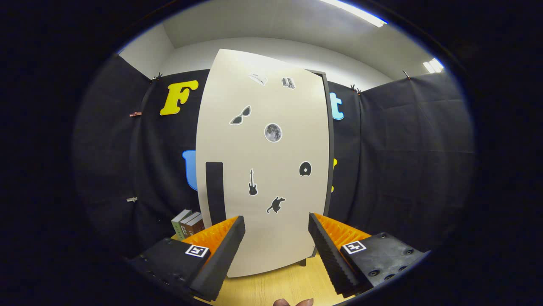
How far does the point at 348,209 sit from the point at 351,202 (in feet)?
0.27

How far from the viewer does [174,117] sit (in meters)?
0.63

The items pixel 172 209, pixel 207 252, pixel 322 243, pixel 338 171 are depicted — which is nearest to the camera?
pixel 207 252

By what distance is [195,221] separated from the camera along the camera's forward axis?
0.44m

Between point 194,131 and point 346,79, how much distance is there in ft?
4.32

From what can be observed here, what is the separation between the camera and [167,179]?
2.023ft

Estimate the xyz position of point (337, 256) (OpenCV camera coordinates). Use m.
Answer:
(0.042, 0.075, 0.064)

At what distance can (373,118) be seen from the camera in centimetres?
90.8

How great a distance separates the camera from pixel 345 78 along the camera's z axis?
0.96 metres

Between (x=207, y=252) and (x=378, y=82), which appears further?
(x=378, y=82)

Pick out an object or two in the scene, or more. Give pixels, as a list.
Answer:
- closed cabinet door (271, 170)
- wooden table (280, 284)

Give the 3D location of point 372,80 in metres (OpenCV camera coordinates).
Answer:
(1.096, -1.014, 1.027)

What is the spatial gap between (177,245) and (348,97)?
4.180 feet

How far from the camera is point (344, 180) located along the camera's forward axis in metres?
0.97

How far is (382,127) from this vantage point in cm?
83.2

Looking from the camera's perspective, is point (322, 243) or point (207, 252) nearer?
point (207, 252)

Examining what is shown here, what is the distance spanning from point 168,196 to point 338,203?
1.21 meters

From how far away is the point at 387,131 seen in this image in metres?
0.79
